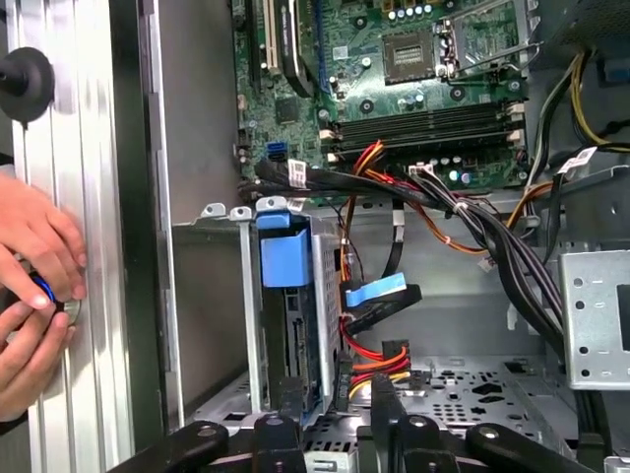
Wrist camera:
What's the depth of the surface at (205, 196) in this frame in cm?
29.4

Depth to the surface at (522, 333), please. Measure in cm.
32.2

Of the two, the surface at (310, 196) and the surface at (570, 179), which one is farther back?
surface at (310, 196)

Depth to the surface at (328, 258), please. Measure in cm.
23.9

depth from camera for the surface at (613, 387)
Measure in cm.
16.7

What's the camera's distance to the surface at (468, 204) in cm?
26.2

Give the 3D distance separating the surface at (522, 333) and the surface at (328, 258). Measure in cm.
19.5

